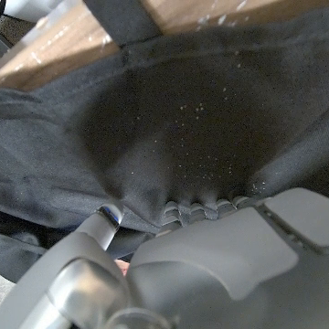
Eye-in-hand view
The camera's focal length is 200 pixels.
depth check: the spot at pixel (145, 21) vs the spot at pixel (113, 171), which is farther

The spot at pixel (113, 171).

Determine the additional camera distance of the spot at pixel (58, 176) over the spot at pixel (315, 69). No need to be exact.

Around 50 mm.

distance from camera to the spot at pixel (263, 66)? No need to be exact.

Around 77 mm.

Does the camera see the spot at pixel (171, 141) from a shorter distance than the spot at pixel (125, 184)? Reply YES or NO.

YES.

